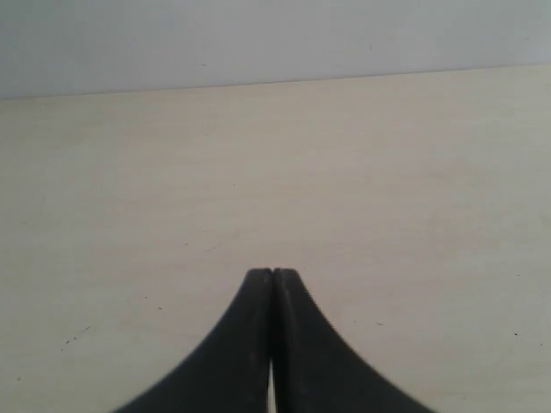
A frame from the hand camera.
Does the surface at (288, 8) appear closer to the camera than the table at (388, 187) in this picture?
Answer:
no
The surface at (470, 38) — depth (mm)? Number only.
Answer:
652
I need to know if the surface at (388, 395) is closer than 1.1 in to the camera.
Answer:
no
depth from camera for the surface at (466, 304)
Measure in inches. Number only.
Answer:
13.1
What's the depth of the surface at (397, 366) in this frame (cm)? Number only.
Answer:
29.5
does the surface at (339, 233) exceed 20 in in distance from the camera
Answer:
no
